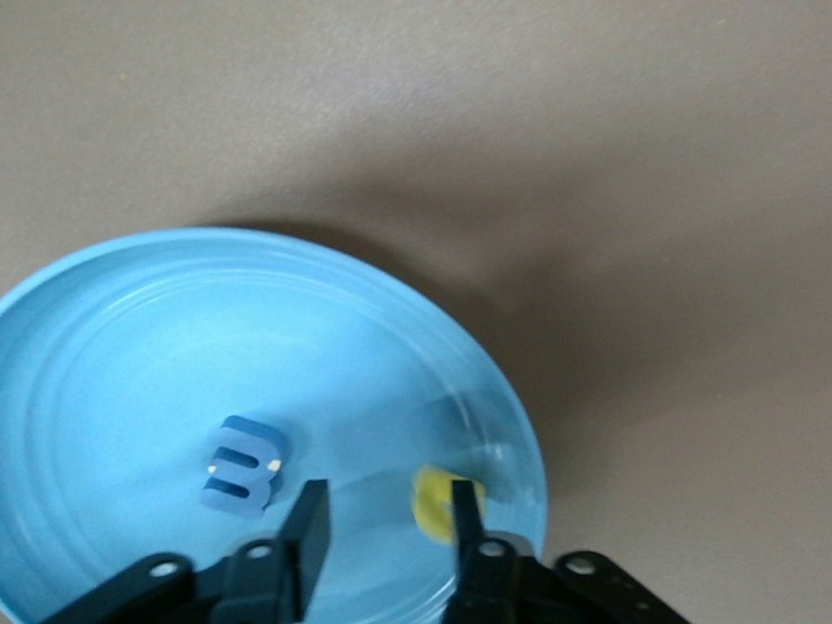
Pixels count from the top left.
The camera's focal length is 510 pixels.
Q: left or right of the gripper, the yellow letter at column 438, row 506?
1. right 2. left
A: 1
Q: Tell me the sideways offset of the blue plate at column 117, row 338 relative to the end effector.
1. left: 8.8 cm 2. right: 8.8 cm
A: 1
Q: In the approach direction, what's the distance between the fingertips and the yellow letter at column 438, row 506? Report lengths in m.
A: 0.015 m.
